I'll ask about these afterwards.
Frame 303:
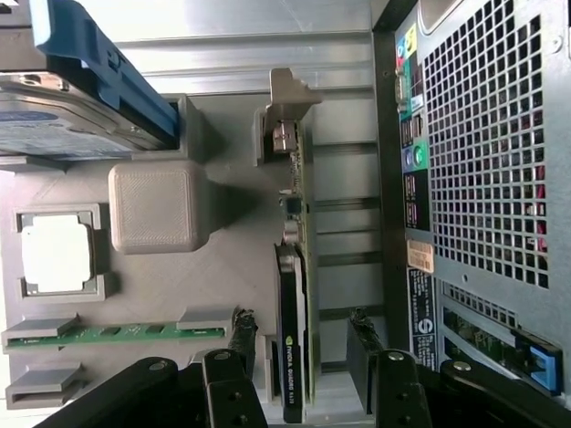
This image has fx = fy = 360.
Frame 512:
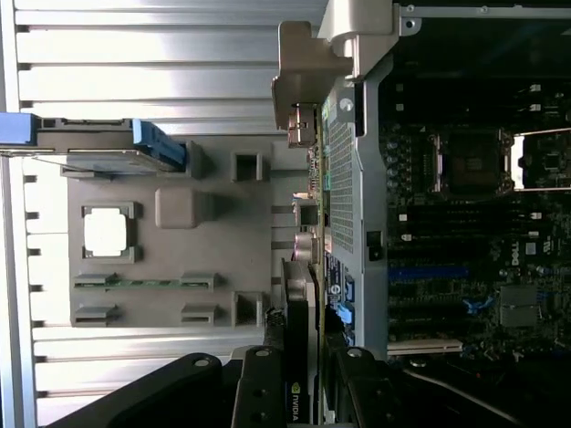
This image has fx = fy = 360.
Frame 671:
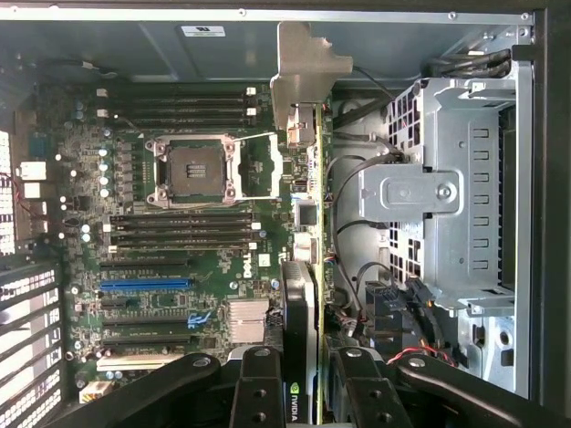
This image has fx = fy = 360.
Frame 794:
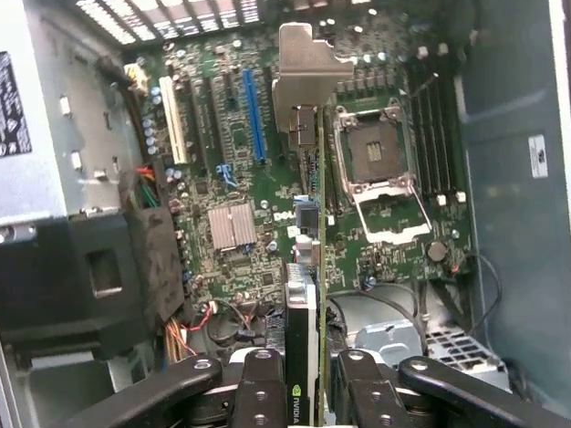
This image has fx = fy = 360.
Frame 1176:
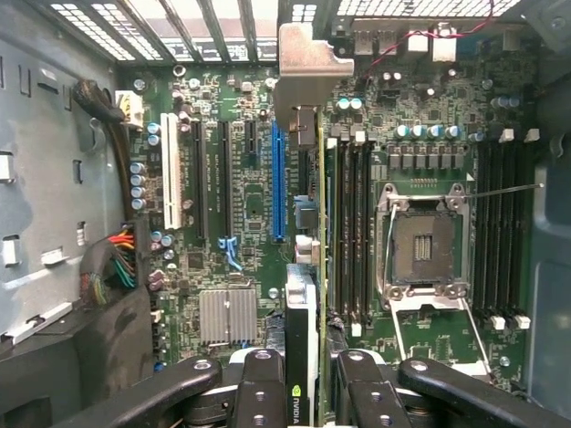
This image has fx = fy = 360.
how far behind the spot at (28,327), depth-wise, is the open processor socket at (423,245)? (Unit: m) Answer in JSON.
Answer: {"result_m": 0.12}
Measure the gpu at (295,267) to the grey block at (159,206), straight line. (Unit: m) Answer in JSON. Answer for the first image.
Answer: {"result_m": 0.09}
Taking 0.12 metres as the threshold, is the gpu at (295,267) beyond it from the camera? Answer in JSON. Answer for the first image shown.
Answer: {"result": true}
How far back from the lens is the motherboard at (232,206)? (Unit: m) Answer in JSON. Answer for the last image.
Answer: {"result_m": 0.28}
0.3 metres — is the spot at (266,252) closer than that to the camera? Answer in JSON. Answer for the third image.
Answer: {"result": false}
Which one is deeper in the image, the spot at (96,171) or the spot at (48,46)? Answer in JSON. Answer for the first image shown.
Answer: {"result": "spot at (96,171)"}
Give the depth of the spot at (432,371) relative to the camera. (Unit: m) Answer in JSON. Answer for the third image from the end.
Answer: {"result_m": 0.09}
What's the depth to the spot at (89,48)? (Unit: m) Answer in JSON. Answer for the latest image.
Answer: {"result_m": 0.23}
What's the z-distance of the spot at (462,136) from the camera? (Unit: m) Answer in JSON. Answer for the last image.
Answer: {"result_m": 0.28}
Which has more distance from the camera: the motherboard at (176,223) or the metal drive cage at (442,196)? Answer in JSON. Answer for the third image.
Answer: {"result": "motherboard"}
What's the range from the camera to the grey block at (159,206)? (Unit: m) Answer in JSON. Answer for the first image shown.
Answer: {"result_m": 0.11}
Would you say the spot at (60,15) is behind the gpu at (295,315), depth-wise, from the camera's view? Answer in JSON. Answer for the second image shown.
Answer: {"result": true}
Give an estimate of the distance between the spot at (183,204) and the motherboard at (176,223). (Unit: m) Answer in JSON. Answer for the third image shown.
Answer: {"result_m": 0.02}
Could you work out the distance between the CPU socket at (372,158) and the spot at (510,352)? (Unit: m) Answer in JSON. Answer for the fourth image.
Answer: {"result_m": 0.23}
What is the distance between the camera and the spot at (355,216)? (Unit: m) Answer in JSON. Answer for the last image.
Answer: {"result_m": 0.28}
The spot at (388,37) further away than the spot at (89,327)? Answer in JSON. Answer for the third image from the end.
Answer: {"result": false}
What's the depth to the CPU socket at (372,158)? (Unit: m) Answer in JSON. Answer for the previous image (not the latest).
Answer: {"result_m": 0.37}
